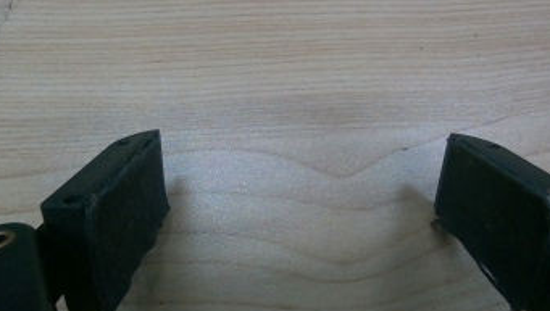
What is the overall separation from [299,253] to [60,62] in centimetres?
11.1

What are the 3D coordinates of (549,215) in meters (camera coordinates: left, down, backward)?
(-0.050, 0.011, -0.064)

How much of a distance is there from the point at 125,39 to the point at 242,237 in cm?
9.0

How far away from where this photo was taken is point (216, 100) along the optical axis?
0.123m

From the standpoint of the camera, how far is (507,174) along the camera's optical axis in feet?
0.239

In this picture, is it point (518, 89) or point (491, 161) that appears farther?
point (518, 89)

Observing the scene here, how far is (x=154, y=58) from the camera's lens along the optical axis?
0.426ft

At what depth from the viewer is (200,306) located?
0.097 metres

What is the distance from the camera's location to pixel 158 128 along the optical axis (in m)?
0.119

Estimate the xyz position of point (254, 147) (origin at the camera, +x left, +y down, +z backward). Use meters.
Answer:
(0.007, -0.003, -0.116)

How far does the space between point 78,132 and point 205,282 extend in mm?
67

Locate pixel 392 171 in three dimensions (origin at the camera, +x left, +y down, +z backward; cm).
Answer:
(-3.8, 0.5, -11.3)

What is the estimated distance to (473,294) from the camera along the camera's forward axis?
10.0 centimetres

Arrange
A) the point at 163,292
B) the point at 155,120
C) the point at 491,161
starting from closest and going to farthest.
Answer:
1. the point at 491,161
2. the point at 163,292
3. the point at 155,120

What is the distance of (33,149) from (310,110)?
94mm

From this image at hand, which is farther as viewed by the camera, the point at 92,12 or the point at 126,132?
the point at 92,12

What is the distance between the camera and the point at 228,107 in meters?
0.122

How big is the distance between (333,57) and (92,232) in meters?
0.101

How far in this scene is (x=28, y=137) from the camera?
11.6 centimetres

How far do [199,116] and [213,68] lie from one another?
21 millimetres

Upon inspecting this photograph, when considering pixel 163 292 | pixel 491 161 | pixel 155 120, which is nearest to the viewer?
pixel 491 161

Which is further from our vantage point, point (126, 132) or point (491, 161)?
point (126, 132)

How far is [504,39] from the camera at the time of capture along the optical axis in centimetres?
13.0
